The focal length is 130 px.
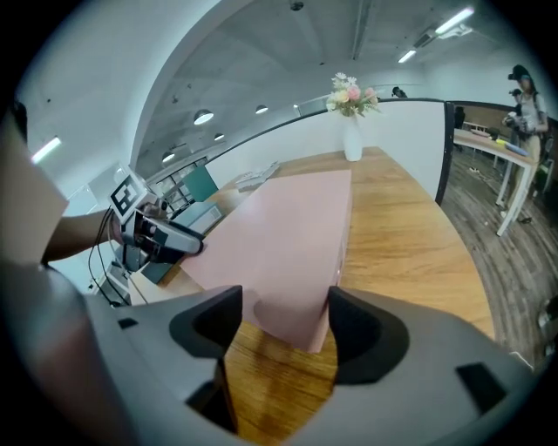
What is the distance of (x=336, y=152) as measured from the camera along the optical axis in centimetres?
65.6

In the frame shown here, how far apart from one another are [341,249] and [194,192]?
1806 millimetres

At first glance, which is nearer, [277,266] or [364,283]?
[277,266]

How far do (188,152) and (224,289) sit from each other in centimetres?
716.3

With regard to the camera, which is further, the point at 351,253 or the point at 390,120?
the point at 390,120

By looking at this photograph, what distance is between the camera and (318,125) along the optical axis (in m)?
0.623

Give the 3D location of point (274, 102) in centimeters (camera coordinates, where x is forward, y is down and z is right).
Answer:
(440.5, -501.2, -43.4)

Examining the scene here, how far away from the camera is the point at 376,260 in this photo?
155 millimetres

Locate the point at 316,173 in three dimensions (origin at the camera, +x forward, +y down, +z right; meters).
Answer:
(0.244, -0.092, 0.063)

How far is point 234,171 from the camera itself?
1027mm

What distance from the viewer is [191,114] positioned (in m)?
3.402

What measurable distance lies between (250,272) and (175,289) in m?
0.261

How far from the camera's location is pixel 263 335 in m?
0.120

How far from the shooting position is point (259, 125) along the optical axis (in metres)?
5.395

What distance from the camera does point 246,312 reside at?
95mm

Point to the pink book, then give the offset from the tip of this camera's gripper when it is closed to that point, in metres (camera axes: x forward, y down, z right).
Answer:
[280,234], offset (0.033, -0.038, 0.003)

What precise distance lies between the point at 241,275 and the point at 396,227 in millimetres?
241
